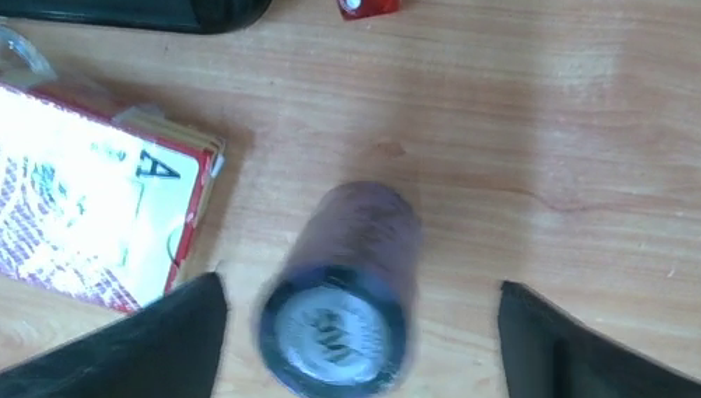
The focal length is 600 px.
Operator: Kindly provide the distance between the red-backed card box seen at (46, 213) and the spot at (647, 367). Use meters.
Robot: 0.180m.
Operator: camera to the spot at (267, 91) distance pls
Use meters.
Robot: 0.202m.
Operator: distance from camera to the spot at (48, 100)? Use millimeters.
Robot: 185mm.
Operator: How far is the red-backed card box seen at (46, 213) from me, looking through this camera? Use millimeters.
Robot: 196mm.
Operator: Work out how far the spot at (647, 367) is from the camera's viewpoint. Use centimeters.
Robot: 8.6cm.
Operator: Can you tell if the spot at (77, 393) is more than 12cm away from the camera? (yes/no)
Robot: No.
